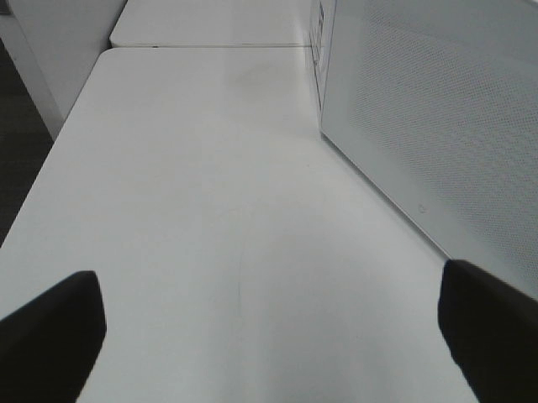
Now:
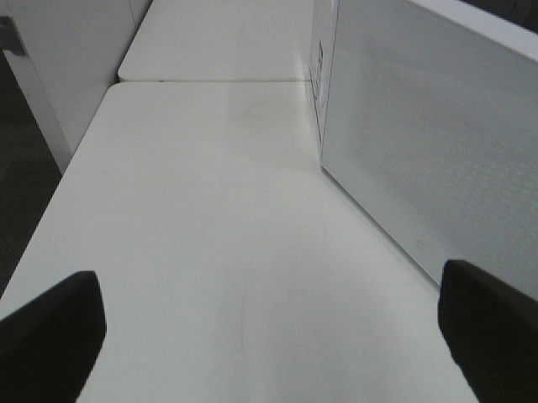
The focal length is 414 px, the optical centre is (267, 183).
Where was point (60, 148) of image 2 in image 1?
[52, 114]
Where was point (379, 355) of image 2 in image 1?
[378, 322]
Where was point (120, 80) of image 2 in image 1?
[113, 45]
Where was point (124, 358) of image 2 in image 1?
[120, 325]
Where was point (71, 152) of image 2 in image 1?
[63, 118]
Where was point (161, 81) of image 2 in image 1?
[155, 46]
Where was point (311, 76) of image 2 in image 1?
[311, 42]
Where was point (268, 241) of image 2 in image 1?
[266, 209]
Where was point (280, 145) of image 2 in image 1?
[278, 112]
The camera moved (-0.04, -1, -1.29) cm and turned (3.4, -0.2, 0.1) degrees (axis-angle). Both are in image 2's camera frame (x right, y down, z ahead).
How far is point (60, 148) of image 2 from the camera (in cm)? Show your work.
In image 1: (52, 114)
Lens distortion: small
Corrected for the turn = (52, 114) rotated by (-3.4, 0.2, -0.1) degrees = (55, 140)
Parallax in y = 140 - 148 = -8 px, too small to triangulate
Depth by eye: about 58.9 cm
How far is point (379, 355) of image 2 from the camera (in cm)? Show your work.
In image 1: (378, 322)
Lens distortion: small
Corrected for the turn = (378, 322) rotated by (-3.4, 0.2, -0.1) degrees = (382, 350)
Parallax in y = 350 - 355 = -5 px, too small to triangulate
Depth by eye: about 38.5 cm
